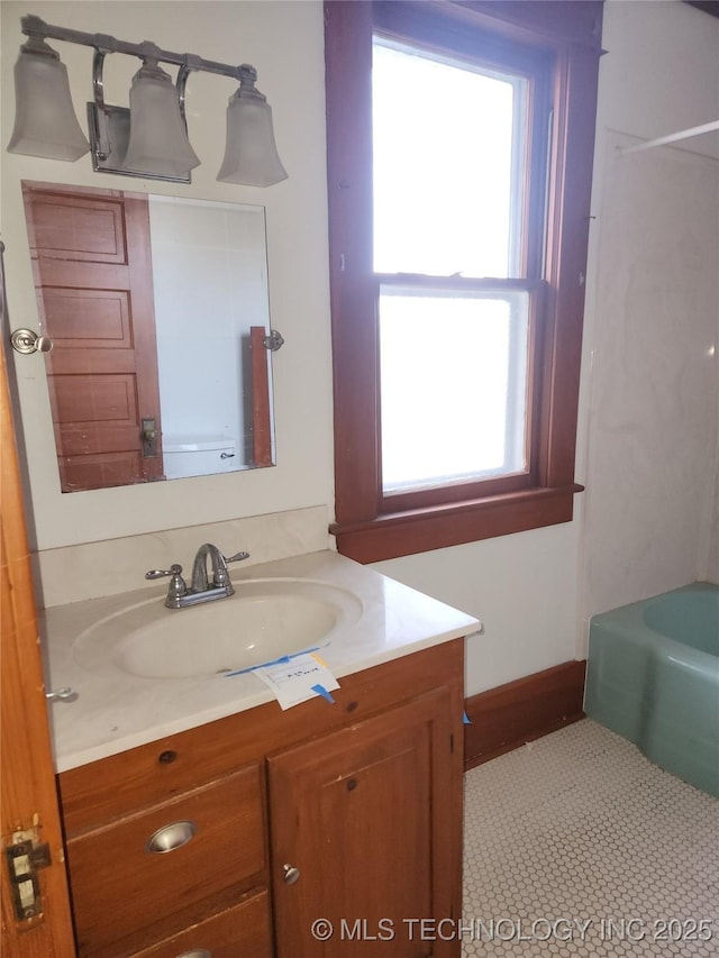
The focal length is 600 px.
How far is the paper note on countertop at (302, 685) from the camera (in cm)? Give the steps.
Endpoints: (254, 671), (339, 686)
Physical size ≈ 13.4 cm
Size in pixels = √((339 - 254)² + (686 - 671)²) = 86 px
Distance from the camera = focal length × physical size / size in pixels = 600 × 13.4 / 86 = 93.5 cm
